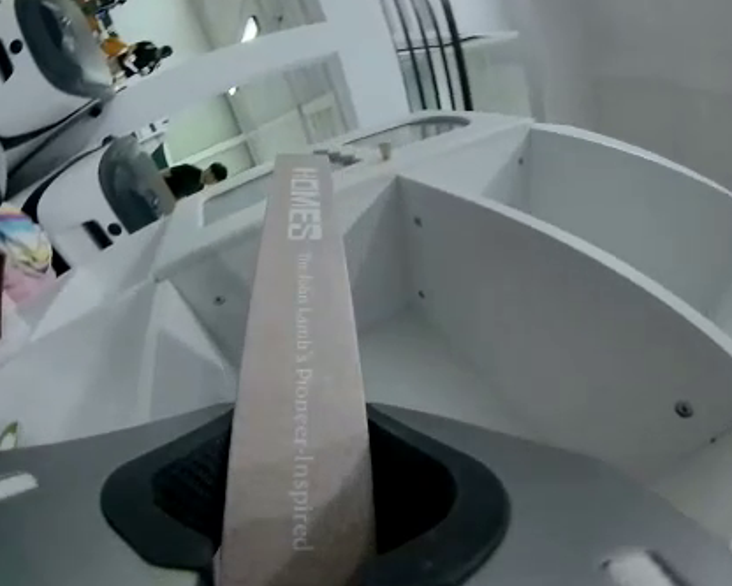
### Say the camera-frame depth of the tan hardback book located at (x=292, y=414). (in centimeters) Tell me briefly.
Somewhere near 8.3 cm.

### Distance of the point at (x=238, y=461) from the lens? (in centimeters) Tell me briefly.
The camera is 7.6 cm from the point at (x=238, y=461).

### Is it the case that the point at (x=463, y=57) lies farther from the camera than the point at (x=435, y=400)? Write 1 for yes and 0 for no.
1

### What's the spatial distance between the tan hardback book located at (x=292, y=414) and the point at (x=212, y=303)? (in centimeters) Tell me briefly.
That's roughly 25.7 cm.

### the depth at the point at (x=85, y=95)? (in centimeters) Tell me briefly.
The point at (x=85, y=95) sits about 47.5 cm away.

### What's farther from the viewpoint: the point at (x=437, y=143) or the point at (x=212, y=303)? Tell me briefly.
The point at (x=437, y=143), I'd say.

